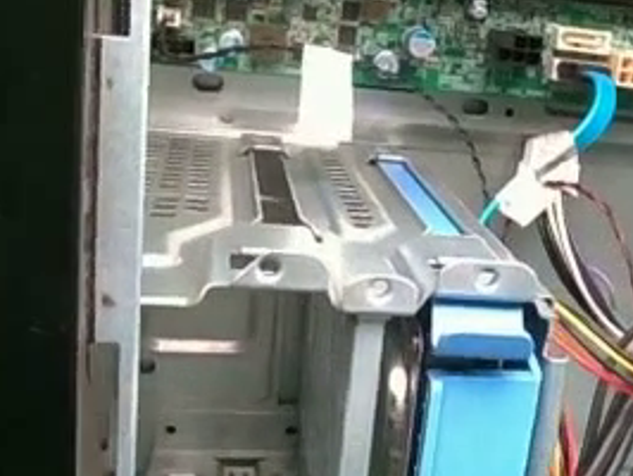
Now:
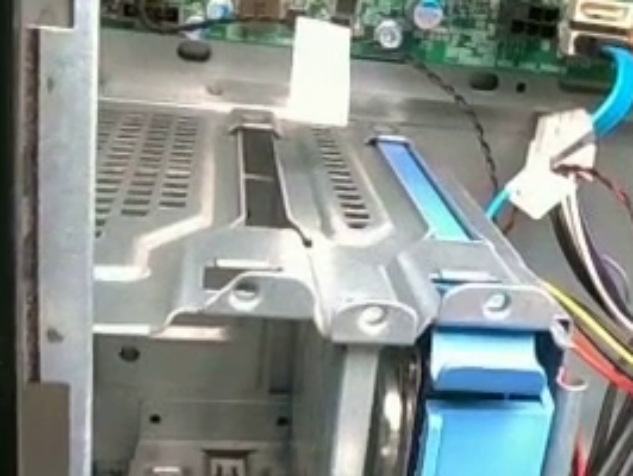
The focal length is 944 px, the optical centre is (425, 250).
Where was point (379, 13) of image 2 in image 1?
[377, 44]
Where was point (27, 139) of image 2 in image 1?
[90, 129]
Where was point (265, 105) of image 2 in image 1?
[273, 131]
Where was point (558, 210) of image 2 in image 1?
[544, 218]
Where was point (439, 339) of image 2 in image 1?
[437, 310]
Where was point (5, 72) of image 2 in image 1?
[76, 71]
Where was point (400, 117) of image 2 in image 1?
[398, 141]
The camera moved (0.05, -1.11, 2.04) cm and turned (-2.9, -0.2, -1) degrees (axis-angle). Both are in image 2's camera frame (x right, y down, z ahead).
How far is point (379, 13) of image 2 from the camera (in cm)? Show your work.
Same point in image 1: (377, 44)
Lens distortion: small
Without the rotation = (377, 44) rotated by (2.9, 0.2, 1) degrees = (384, -7)
Disparity in y = -7 - 13 = -20 px
Pixels from centre = -7 - 250 = -257 px
Depth = (focal length * move down - pixels from centre * move ahead) / disparity = (944 * (-1.11) - (-257) * 2.04) / (-20) = (-1047.84 - (-524.28)) / (-20) = -523.56 / (-20) = 26.2 cm
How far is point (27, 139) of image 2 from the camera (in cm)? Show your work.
Same point in image 1: (90, 129)
Lens distortion: small
Without the rotation = (90, 129) rotated by (2.9, 0.2, 1) degrees = (94, 74)
Disparity in x = 94 - 27 = 67 px
Pixels from centre = 94 - 425 = -331 px
Depth = (focal length * move right - pixels from centre * move ahead) / disparity = (944 * 0.05 - (-331) * 2.04) / 67 = (47.2 - (-675.24)) / 67 = 722.44 / 67 = 10.8 cm
